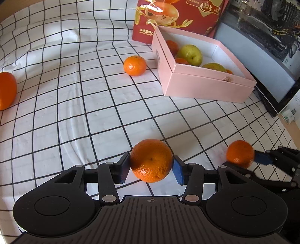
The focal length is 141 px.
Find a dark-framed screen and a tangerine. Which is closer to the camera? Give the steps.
Dark-framed screen: at (263, 62), depth: about 26.3 cm
Tangerine: at (135, 65), depth: about 23.7 cm
Compare the depths: 23.7 < 26.3
Answer: tangerine
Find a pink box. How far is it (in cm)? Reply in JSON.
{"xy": [206, 86], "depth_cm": 22.7}
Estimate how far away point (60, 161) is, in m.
0.150
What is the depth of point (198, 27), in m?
0.309
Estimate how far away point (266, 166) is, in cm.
19.1
